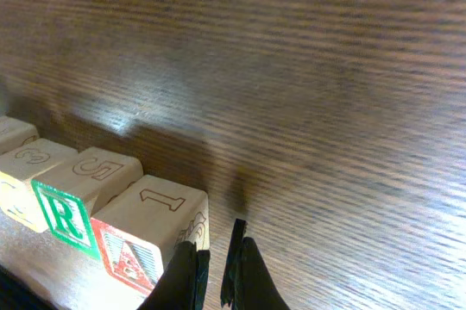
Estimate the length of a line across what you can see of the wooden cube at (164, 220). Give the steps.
Physical size: about 4.6 cm
Opposite edges: (105, 265), (203, 192)
Apparent size = sqrt((203 - 105)^2 + (265 - 192)^2) = 122 px
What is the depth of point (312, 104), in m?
0.073
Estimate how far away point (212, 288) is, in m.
0.132
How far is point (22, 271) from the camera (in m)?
0.285
